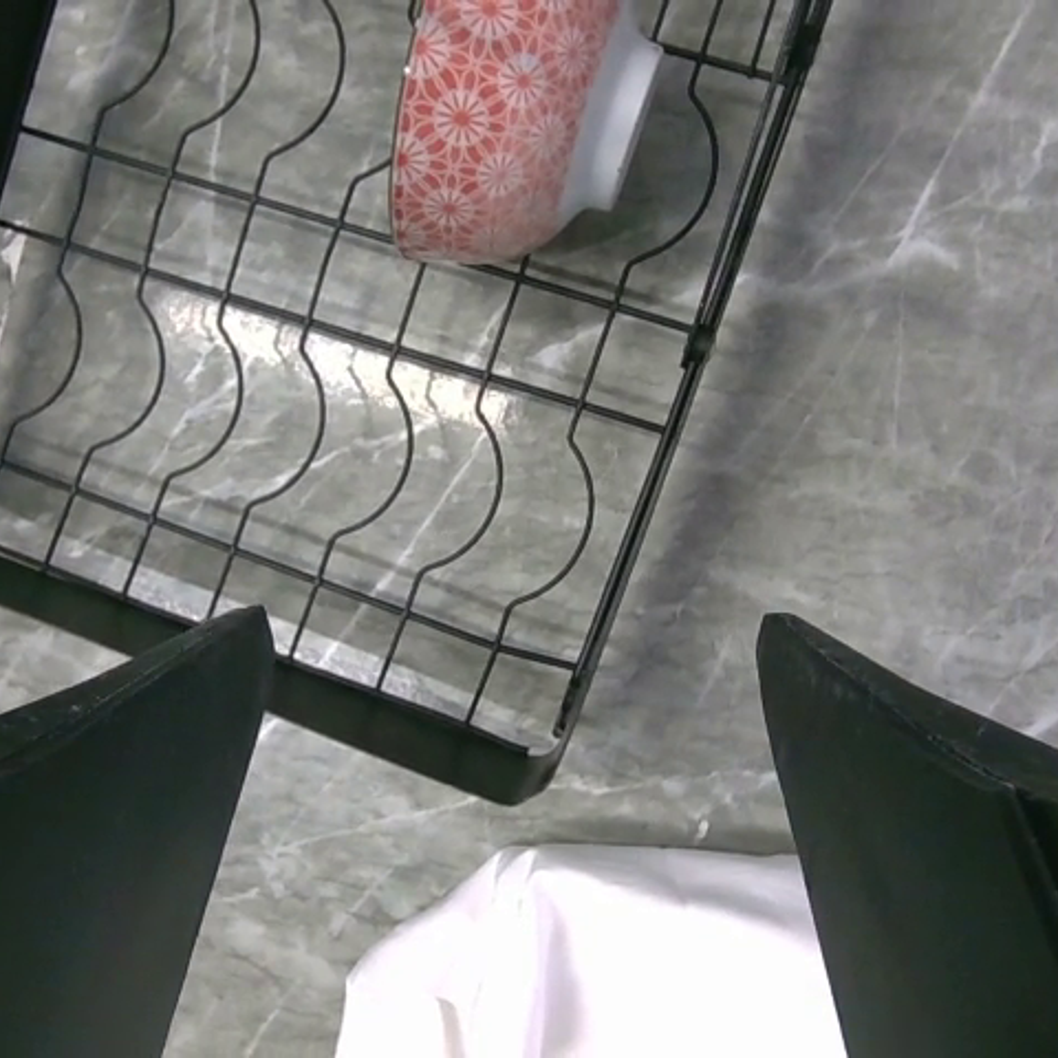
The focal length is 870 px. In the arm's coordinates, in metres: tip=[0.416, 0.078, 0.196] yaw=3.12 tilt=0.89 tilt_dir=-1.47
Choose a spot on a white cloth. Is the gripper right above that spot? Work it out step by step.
White cloth: pixel (574, 948)
Going straight down, the gripper lands at: (605, 573)
Error right in the picture ≈ -0.010 m
Error up in the picture ≈ -0.134 m
Picture right, in the arm's axes = (cos(yaw), sin(yaw)) = (cos(3.12), sin(3.12)) = (-1.000, 0.022)
Picture up, in the arm's axes = (-sin(yaw), cos(yaw)) = (-0.022, -1.000)
Move = error right × picture right + error up × picture up = -0.010 × (-1.000, 0.022) + (-0.134) × (-0.022, -1.000) = (0.013, 0.134) m
New position = tip + move = (0.416, 0.078) + (0.013, 0.134) = (0.429, 0.212) m
Distance to move = √(0.013² + 0.134²) = 0.135 m
Lined up (within 0.02 m)? 0.135 ≥ 0.02, so no
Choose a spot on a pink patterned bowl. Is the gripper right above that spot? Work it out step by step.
Pink patterned bowl: pixel (525, 98)
Going straight down, the gripper lands at: (605, 573)
Error right in the picture ≈ -0.010 m
Error up in the picture ≈ 0.127 m
Picture right, in the arm's axes = (cos(yaw), sin(yaw)) = (cos(3.12), sin(3.12)) = (-1.000, 0.022)
Picture up, in the arm's axes = (-sin(yaw), cos(yaw)) = (-0.022, -1.000)
Move = error right × picture right + error up × picture up = -0.010 × (-1.000, 0.022) + 0.127 × (-0.022, -1.000) = (0.007, -0.127) m
New position = tip + move = (0.416, 0.078) + (0.007, -0.127) = (0.423, -0.049) m
Distance to move = √(0.007² + (-0.127)²) = 0.127 m
Lined up (within 0.02 m)? 0.127 ≥ 0.02, so no
